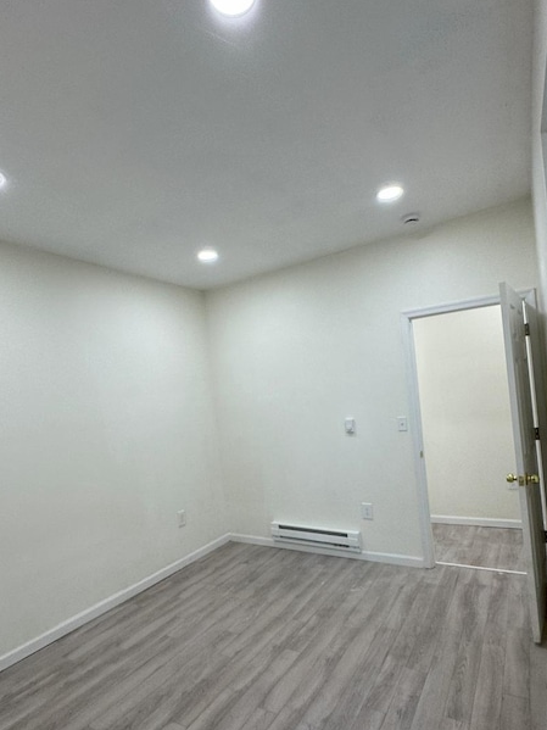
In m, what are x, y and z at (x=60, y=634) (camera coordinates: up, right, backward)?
(-1.82, -1.43, -2.54)

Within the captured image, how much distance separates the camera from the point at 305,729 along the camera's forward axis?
160cm

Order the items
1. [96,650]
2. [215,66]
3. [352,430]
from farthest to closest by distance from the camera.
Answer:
[352,430]
[96,650]
[215,66]

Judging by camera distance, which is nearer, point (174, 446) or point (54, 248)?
point (54, 248)

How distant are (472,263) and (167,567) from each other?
11.4 ft

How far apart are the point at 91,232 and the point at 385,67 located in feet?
6.40

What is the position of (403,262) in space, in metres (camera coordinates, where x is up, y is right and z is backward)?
(0.79, 1.04, -3.26)

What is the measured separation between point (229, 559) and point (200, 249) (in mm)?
2743

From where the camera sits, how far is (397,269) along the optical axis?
10.8 ft

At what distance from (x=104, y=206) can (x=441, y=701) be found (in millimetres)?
3054

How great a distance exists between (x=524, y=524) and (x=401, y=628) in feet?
3.11

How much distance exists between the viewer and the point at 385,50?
1.51 metres

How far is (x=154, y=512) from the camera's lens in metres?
3.32

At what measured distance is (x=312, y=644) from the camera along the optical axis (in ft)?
7.23

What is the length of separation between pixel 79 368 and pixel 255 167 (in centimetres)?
190

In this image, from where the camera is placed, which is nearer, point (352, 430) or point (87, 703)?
point (87, 703)

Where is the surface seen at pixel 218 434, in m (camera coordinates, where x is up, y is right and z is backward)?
(-0.76, -0.58, -4.20)

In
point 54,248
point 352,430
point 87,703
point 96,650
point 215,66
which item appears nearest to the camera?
point 215,66

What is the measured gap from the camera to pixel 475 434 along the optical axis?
155 inches

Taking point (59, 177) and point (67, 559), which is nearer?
point (59, 177)

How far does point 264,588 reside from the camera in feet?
9.71

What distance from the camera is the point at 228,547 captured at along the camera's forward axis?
3920 mm

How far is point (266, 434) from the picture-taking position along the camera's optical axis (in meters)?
3.91
